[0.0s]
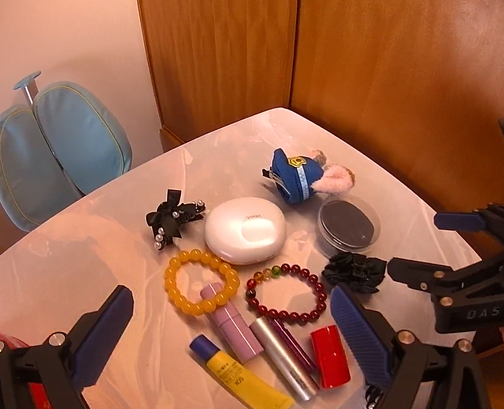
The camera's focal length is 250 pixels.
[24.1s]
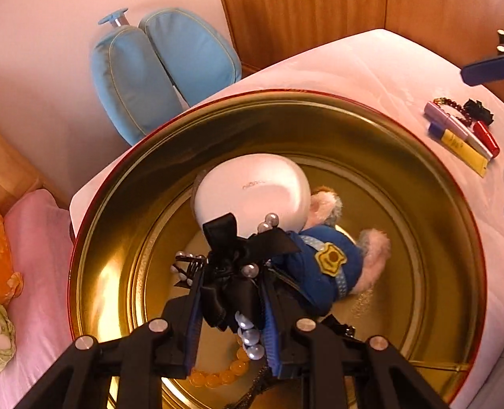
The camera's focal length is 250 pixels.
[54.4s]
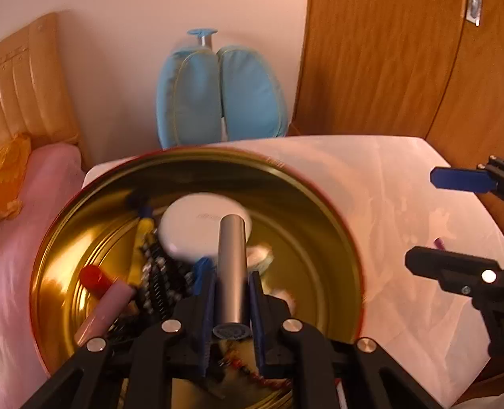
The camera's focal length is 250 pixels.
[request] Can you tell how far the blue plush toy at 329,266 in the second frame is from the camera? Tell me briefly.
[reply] Maybe 13.7 cm.
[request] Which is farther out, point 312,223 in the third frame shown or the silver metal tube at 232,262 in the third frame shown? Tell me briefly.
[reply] point 312,223 in the third frame shown
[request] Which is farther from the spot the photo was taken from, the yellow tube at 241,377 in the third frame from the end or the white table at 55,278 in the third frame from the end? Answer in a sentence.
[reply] That's the white table.
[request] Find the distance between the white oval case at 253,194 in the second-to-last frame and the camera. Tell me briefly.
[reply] 16.5 cm or so.
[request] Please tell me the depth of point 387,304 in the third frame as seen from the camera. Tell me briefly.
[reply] Close to 22.8 cm.
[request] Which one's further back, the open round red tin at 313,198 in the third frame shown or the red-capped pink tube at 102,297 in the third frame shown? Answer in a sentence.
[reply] The open round red tin is further away.
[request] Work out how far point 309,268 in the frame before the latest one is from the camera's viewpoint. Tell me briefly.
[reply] Approximately 13.1 cm.
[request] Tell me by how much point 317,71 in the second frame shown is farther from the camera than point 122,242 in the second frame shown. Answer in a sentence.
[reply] The gap is 15.6 cm.
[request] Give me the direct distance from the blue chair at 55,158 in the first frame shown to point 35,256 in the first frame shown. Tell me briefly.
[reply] About 44.9 cm.
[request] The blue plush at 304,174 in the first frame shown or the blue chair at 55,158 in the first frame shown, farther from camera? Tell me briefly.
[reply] Farther: the blue chair
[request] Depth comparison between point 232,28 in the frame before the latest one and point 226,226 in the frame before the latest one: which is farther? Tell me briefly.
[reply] Point 232,28 in the frame before the latest one.
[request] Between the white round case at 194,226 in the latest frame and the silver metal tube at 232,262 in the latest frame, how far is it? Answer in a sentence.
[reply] My estimate is 9.7 cm.
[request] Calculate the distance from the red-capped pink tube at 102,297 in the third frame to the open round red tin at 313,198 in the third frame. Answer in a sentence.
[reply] I get 20.9 cm.
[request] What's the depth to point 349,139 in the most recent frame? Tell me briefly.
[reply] Somewhere near 46.4 cm.
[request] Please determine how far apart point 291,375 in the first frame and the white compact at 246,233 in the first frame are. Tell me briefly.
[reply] Best guess: 13.6 cm.
